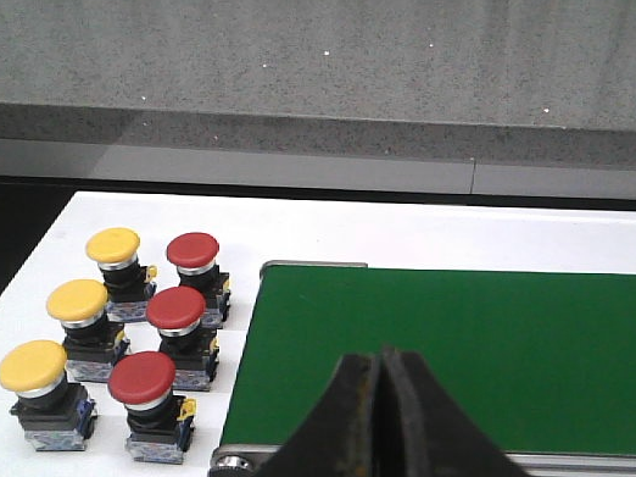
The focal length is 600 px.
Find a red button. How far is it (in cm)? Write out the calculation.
Location: (140, 376)
Edges: (110, 378), (173, 378)
Apparent span = 173 − 110 = 63 px
Physical span ≈ 3.7 cm
Depth = focal length × physical span ÷ apparent span = 600 × 3.7 ÷ 63 = 35.2 cm
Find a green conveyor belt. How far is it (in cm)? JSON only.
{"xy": [585, 364], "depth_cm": 37.4}
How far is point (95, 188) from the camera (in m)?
0.640
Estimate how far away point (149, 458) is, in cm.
38.9
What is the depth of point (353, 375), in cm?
10.6
